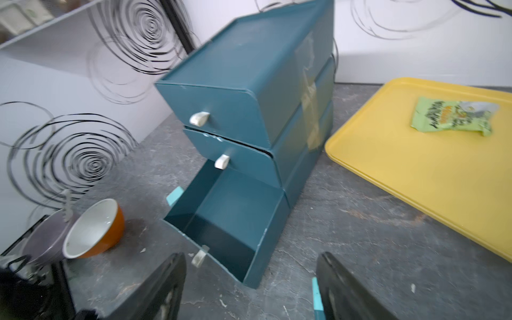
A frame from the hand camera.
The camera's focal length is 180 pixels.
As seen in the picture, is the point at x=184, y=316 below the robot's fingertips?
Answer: Yes.
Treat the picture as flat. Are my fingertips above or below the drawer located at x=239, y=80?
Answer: The fingertips appear below the drawer located at x=239, y=80 in the picture.
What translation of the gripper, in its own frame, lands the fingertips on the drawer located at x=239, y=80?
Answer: Move the gripper 1.3 cm to the left, 7.4 cm up and 12.4 cm forward.
